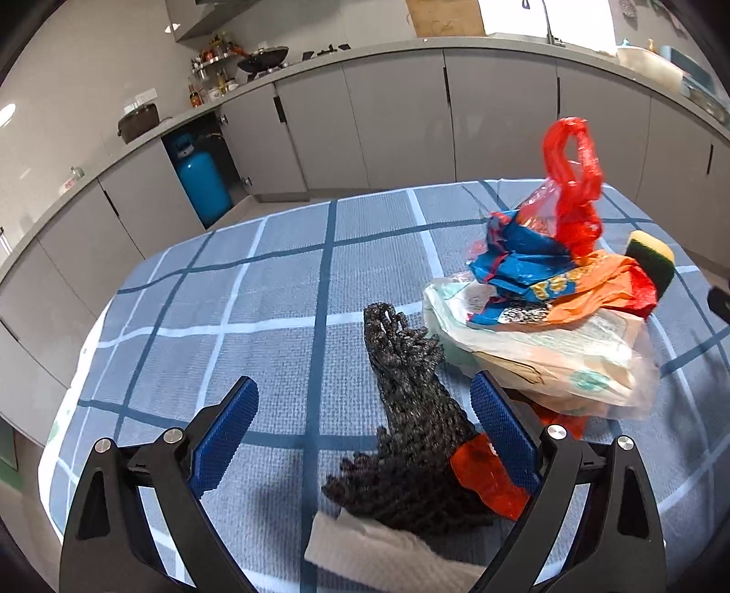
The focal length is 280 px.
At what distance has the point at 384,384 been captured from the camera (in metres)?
0.129

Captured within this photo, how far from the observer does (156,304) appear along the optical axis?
0.307m

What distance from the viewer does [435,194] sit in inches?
13.25

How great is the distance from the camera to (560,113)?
26.12 inches

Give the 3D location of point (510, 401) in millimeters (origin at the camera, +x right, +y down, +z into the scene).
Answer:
(52, 35, 84)

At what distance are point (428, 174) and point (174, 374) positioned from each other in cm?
120.9

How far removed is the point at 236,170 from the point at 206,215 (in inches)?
15.68

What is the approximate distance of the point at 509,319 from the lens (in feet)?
0.435

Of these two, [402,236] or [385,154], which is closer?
[402,236]

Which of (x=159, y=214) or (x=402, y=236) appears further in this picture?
(x=159, y=214)

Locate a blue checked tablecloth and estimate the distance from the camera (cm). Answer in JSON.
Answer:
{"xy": [273, 292], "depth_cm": 27.4}

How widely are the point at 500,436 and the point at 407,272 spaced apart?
7.38 inches

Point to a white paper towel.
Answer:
(378,547)

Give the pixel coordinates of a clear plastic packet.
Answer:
(547, 360)

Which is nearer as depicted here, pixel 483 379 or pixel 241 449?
pixel 483 379

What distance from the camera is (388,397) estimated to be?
12.5 centimetres

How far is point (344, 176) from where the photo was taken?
4.356ft

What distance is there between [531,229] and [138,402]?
1.145 feet

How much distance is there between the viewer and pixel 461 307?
15.2 cm

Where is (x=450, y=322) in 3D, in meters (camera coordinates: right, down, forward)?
(0.048, 0.012, 0.146)
